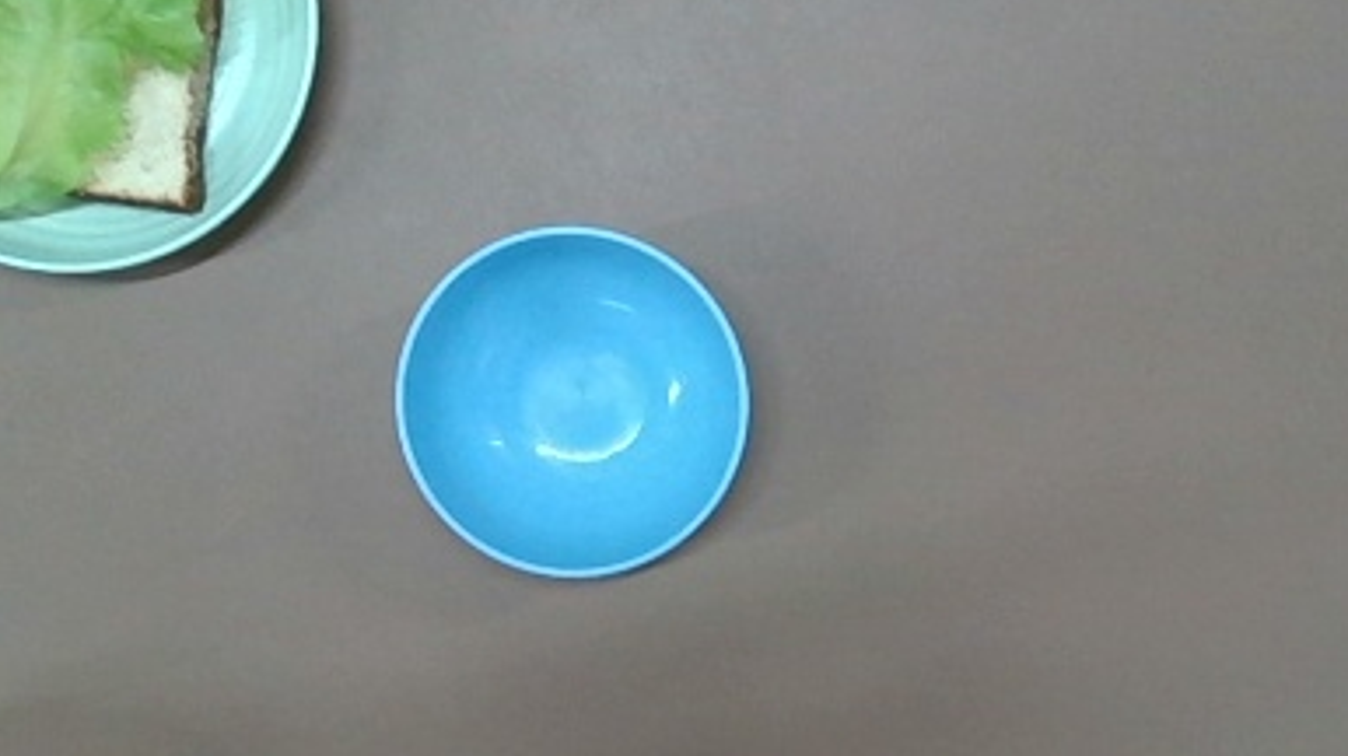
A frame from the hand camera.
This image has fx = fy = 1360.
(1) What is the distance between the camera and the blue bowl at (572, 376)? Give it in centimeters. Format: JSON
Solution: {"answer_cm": 55.8}
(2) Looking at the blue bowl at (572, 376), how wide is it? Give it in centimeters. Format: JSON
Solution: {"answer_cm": 13.6}
